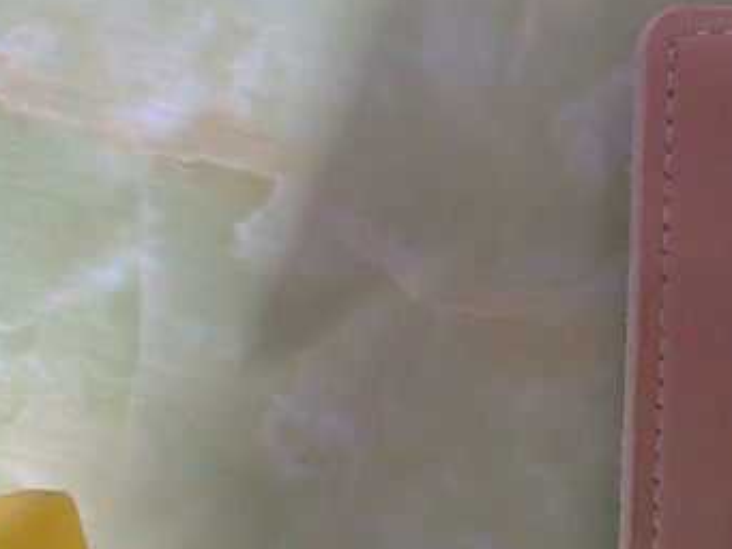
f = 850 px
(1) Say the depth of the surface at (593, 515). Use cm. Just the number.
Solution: 10.2
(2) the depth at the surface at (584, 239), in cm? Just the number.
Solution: 10.0
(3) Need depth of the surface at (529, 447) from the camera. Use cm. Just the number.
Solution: 10.3
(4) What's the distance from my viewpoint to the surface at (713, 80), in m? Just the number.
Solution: 0.089
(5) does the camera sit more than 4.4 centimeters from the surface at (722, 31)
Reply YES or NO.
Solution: YES
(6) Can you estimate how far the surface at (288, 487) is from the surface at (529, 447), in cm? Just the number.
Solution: 3.0
